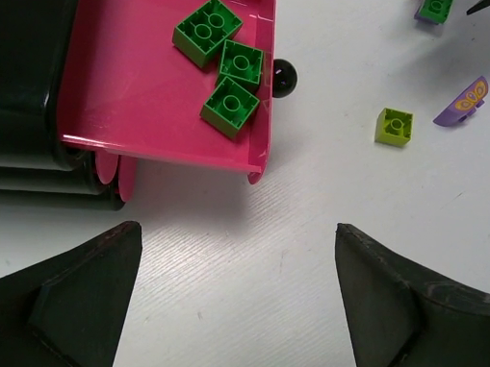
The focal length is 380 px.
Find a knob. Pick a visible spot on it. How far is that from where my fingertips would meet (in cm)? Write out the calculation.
Where the fingertips would meet: at (236, 231), depth ≈ 14.9 cm
Knob: at (283, 79), depth ≈ 29.2 cm
Forward = object depth - fingertip depth = 29.2 - 14.9 = 14.3 cm
Right of the fingertips ≈ 3.1 cm
Down from the fingertips ≈ -10.2 cm
Straight-line distance = sqrt(forward^2 + right^2 + down^2) = sqrt(14.3^2 + 3.1^2 + (-10.2)^2) = 17.8 cm
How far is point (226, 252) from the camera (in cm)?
37.5
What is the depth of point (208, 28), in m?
0.289
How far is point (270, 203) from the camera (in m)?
0.392
